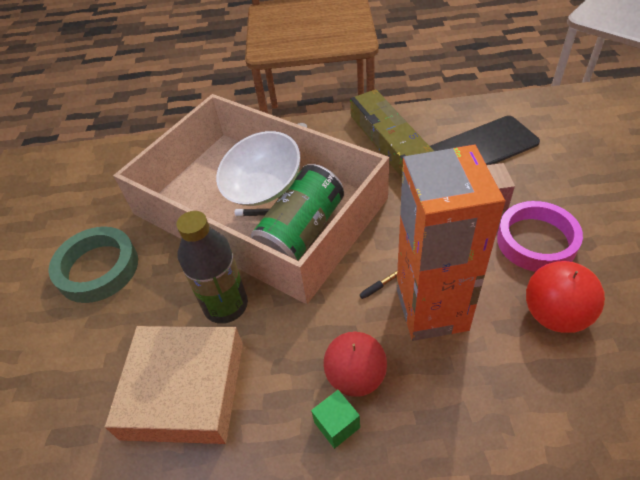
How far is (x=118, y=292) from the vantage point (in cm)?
65.8

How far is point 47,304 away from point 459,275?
1.647 ft

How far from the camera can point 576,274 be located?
52.7cm

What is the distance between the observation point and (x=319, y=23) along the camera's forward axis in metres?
1.815

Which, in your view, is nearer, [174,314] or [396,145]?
[174,314]

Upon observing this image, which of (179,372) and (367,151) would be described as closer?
(179,372)

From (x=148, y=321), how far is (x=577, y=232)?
0.526m

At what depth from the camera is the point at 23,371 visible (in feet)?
1.962

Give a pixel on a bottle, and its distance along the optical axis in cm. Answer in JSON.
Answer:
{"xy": [210, 269], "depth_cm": 53.7}

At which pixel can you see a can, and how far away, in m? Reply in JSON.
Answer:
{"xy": [300, 212], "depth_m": 0.624}

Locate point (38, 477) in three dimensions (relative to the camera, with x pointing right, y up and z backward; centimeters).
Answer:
(-28.0, -23.6, -52.1)

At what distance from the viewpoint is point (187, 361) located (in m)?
0.545

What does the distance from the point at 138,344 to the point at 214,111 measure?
38.8 centimetres

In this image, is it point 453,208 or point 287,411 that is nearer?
point 453,208

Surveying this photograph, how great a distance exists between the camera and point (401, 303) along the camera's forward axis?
60.8 cm

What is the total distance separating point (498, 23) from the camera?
101.49 inches

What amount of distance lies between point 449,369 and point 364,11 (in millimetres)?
1594

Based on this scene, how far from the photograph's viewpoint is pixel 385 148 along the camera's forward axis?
0.759 meters

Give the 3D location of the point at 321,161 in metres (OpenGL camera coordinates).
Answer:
(0.002, 0.111, -0.740)
